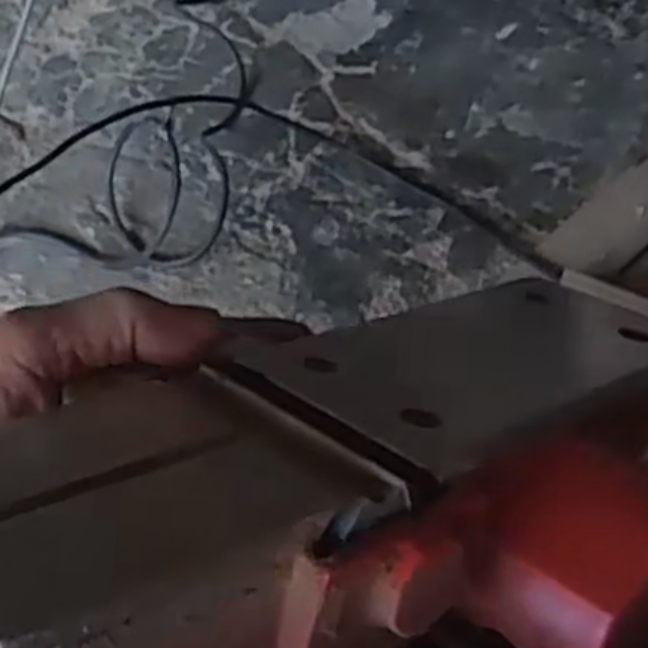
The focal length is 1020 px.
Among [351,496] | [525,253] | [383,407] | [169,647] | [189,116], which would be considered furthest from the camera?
[189,116]

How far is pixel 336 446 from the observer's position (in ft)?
0.878

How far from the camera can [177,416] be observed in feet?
0.902

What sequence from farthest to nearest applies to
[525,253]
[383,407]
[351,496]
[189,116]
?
[189,116], [525,253], [383,407], [351,496]

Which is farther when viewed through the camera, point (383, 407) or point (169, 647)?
point (383, 407)

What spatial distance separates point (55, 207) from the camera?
849mm

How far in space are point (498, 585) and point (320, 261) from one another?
569mm

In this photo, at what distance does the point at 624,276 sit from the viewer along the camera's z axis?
817mm

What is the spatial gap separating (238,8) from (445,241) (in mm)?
357

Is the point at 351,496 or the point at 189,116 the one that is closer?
the point at 351,496

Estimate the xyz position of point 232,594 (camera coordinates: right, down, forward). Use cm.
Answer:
(-2.0, 6.0, 22.2)

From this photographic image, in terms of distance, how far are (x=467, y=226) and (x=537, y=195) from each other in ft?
0.224

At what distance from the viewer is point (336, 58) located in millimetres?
965

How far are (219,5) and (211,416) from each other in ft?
2.704

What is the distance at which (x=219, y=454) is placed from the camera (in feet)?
0.848

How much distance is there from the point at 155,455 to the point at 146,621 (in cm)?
5.6

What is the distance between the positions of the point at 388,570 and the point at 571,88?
30.39 inches

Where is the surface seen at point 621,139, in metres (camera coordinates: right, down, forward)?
(0.252, -0.158, 0.900)

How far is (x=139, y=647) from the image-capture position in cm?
20.8

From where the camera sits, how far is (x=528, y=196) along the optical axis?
2.834 feet

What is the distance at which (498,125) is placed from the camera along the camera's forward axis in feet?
2.987

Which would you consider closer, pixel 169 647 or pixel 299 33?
pixel 169 647

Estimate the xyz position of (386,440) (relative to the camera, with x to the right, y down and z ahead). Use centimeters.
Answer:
(1.6, 3.1, 27.3)
